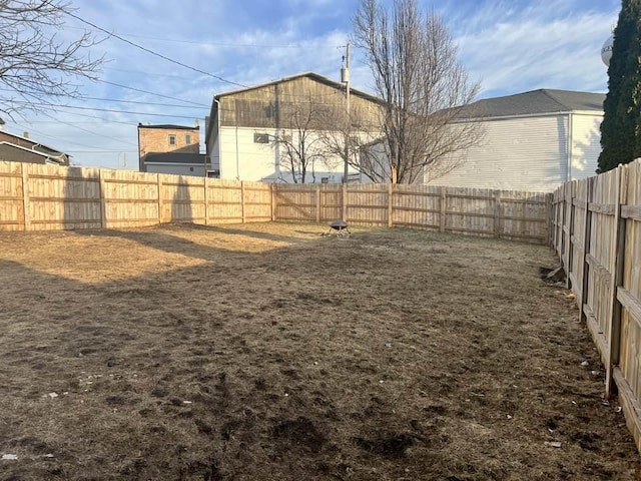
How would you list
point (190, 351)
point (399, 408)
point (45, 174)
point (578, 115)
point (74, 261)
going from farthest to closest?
1. point (578, 115)
2. point (45, 174)
3. point (74, 261)
4. point (190, 351)
5. point (399, 408)

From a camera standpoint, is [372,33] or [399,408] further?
[372,33]

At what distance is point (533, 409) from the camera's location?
2.79 metres

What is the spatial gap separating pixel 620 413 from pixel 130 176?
42.4ft

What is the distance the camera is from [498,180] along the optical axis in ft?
65.2

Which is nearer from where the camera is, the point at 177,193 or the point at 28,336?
the point at 28,336

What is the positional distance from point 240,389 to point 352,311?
2330 millimetres

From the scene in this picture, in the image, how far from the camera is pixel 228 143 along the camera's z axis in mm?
27938

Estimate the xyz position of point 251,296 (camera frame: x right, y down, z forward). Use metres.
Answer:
(-0.91, 0.74, 5.57)

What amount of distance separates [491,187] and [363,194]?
6.73m

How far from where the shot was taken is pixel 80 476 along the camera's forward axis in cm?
190

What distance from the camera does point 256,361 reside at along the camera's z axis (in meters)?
3.41

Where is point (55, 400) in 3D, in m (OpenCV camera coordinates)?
(-1.62, 0.98, 2.58)

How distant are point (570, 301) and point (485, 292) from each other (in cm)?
110

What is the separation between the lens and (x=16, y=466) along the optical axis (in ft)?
6.31

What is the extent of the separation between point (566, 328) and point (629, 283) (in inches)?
88.6

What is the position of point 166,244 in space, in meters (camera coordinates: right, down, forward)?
(-3.71, 0.08, 10.15)

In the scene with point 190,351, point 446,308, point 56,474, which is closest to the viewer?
point 56,474

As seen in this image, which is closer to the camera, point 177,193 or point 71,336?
point 71,336

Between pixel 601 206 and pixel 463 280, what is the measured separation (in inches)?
138

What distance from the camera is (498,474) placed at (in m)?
2.09

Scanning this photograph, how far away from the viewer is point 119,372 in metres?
3.05

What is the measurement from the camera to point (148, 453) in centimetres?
212
